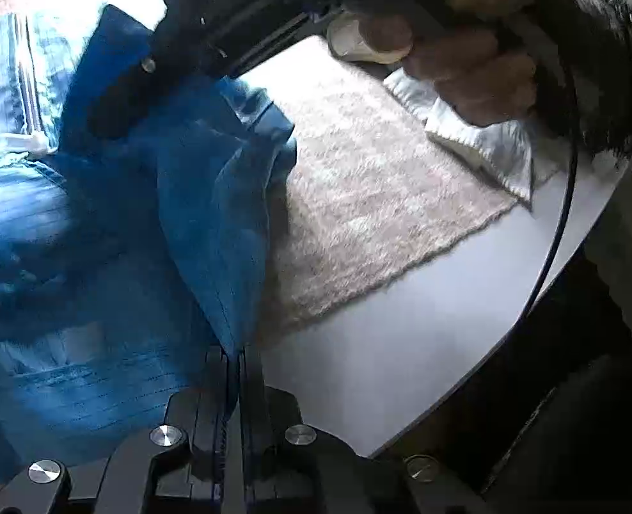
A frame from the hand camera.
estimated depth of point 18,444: 4 inches
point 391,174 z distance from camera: 10 inches
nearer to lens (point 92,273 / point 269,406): Point 269,406
